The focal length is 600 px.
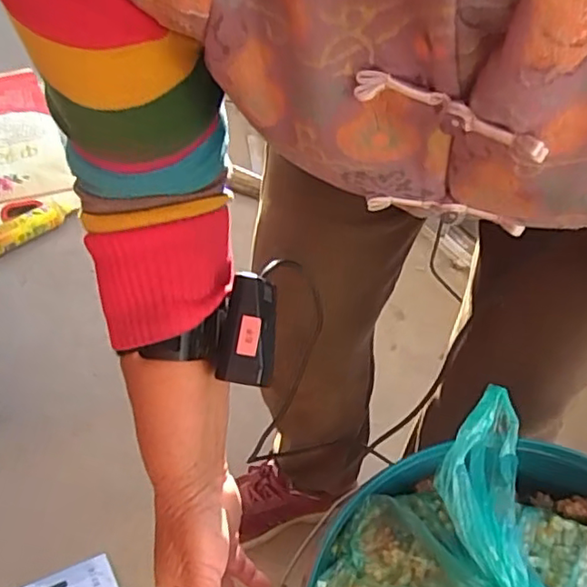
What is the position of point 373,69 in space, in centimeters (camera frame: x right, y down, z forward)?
(3.2, -9.0, 25.9)

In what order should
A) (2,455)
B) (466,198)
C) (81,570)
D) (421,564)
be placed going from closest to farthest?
1. (466,198)
2. (421,564)
3. (81,570)
4. (2,455)

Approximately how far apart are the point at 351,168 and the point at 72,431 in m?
0.882

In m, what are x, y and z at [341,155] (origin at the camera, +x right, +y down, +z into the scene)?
(0.023, -0.066, 0.308)

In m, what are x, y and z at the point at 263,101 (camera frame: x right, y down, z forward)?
(-0.015, -0.089, 0.296)

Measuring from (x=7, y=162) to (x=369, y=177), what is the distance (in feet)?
4.532

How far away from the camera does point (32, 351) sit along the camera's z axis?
1.146m

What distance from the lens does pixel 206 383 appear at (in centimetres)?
39.3

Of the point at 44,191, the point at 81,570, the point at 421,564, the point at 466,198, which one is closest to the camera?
the point at 466,198

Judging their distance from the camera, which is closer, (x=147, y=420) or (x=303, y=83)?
(x=303, y=83)

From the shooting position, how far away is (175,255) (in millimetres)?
373

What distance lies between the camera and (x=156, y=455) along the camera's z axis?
0.375 metres

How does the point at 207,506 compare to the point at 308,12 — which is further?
the point at 207,506

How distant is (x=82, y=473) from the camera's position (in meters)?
0.954

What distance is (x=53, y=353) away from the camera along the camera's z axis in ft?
3.791

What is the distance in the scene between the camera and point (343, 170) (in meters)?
0.322

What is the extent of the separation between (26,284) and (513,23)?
48.18 inches

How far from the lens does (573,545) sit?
36.5 centimetres

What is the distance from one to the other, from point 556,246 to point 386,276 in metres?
0.174

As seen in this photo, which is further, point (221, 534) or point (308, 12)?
point (221, 534)

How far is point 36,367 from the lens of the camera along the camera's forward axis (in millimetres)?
1126

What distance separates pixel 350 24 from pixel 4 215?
4.482 feet

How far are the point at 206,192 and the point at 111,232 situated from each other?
6.6cm
